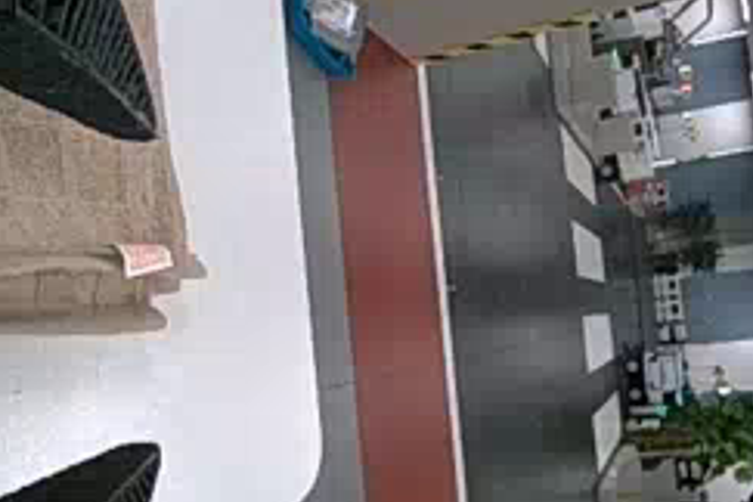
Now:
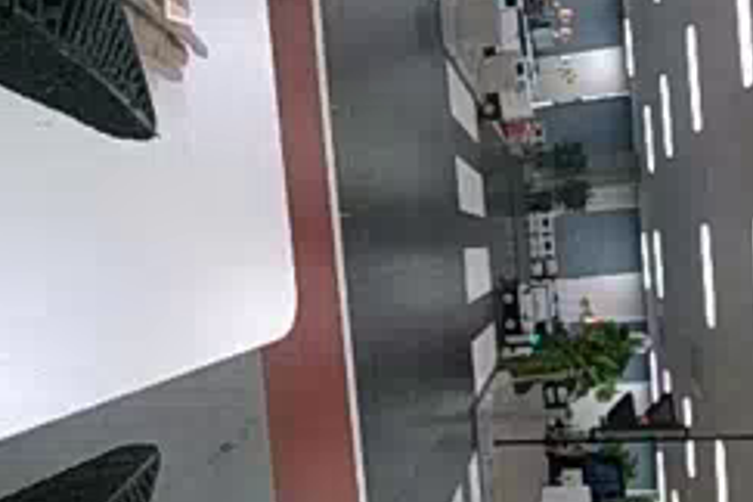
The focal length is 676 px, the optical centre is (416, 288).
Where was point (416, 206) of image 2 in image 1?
[529, 273]
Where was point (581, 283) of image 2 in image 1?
[713, 349]
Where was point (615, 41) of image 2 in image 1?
[741, 95]
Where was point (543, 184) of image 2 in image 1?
[668, 245]
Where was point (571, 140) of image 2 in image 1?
[697, 199]
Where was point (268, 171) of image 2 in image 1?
[281, 294]
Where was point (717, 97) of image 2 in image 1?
out of view
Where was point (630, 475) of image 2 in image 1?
out of view
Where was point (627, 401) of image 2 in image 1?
out of view
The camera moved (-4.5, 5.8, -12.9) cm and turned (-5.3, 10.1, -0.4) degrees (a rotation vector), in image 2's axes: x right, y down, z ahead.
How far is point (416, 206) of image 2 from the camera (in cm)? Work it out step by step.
In image 1: (529, 273)
Lens distortion: small
With the camera's turn undone = (529, 273) rotated by (5.3, -10.1, 0.4) degrees = (409, 211)
Shift in x = 409 − 416 = -7 px, too small to triangulate
Estimated depth ≈ 487.6 cm
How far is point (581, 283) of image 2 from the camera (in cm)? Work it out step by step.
In image 1: (713, 349)
Lens distortion: small
With the camera's turn undone = (713, 349) rotated by (5.3, -10.1, 0.4) degrees = (579, 286)
Shift in y = 286 − 283 = 3 px, too small to triangulate
Estimated depth ≈ 1138.2 cm
